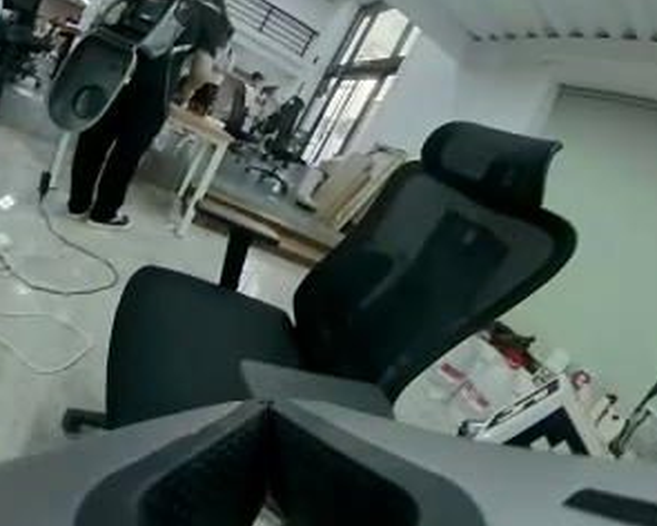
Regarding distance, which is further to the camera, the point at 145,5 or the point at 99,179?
the point at 99,179

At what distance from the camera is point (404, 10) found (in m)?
2.80

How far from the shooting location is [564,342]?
2.19m

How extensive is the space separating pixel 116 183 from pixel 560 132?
3.34 m

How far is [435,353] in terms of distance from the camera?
2.027ft

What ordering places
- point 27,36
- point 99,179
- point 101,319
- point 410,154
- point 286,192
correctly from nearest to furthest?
point 101,319
point 99,179
point 27,36
point 410,154
point 286,192

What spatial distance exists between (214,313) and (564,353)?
2403mm

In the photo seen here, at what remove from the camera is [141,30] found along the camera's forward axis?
3.570 feet

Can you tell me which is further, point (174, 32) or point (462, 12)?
point (462, 12)

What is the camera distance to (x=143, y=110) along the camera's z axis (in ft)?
4.39

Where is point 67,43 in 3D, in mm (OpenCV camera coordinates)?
(-3355, -2939, 3085)

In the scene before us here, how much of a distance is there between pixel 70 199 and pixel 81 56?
2.509 ft

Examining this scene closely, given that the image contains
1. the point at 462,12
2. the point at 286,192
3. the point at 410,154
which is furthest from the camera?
the point at 286,192

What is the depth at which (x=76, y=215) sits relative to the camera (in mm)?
1504

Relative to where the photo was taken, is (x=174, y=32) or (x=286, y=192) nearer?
(x=174, y=32)

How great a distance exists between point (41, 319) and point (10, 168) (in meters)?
1.38

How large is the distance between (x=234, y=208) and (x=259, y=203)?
0.41 meters

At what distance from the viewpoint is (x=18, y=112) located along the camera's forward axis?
196.4 centimetres

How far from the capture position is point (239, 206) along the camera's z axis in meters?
2.86

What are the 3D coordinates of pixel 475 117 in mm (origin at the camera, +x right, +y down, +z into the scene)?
(1488, -1402, 3110)

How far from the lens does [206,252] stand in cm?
209.4

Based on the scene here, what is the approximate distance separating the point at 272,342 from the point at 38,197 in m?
1.66

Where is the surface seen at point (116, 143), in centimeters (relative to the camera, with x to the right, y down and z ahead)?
(-105.4, -60.4, 141.9)
